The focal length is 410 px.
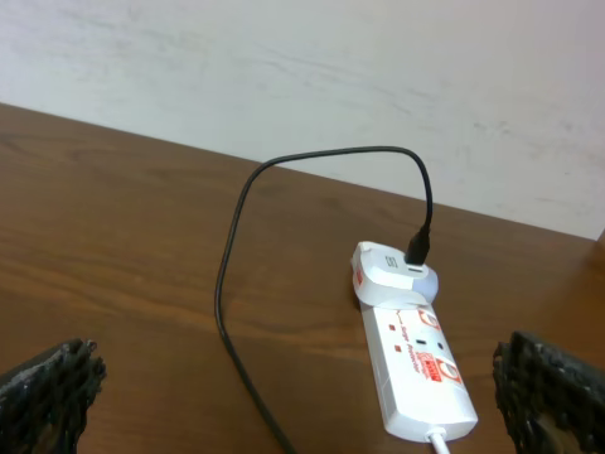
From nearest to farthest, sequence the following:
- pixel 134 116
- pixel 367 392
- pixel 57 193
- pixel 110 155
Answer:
pixel 367 392
pixel 57 193
pixel 110 155
pixel 134 116

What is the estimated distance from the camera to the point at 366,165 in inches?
25.06

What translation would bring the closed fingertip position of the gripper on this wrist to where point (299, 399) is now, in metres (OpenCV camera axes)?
(0.001, 0.085, 0.190)

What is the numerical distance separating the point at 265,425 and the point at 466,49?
0.526 meters

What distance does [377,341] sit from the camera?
0.332 m

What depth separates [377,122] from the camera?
596 millimetres

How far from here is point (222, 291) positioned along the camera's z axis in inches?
14.12

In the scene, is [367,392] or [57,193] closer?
[367,392]

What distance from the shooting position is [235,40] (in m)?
0.532

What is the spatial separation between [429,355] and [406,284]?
0.196 feet

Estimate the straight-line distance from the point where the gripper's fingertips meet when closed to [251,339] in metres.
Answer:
0.234

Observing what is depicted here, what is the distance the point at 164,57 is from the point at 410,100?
0.343 metres

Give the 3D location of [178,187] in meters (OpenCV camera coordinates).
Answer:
(-0.151, -0.048, 0.493)

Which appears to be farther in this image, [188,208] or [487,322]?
[188,208]

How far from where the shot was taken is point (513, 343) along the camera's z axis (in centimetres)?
9.0

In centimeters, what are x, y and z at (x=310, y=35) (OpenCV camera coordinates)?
(1.0, -25.0, 53.4)

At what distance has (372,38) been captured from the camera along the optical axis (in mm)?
539

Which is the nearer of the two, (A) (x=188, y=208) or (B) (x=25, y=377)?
(B) (x=25, y=377)

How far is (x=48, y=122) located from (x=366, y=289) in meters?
0.499

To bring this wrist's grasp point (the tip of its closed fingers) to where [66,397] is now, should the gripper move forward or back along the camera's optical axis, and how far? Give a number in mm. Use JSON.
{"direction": "back", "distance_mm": 18}

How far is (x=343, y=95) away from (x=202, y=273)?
0.337 metres

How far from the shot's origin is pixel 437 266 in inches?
19.25

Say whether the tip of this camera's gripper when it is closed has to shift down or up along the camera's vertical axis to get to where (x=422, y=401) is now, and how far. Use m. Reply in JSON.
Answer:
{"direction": "down", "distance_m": 0.085}

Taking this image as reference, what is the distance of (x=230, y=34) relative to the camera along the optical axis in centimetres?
52.9

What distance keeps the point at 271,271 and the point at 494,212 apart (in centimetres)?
45.1

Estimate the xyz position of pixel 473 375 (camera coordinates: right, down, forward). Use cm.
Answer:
(14.4, 12.5, 35.0)

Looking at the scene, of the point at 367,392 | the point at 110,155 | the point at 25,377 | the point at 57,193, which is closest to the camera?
the point at 25,377
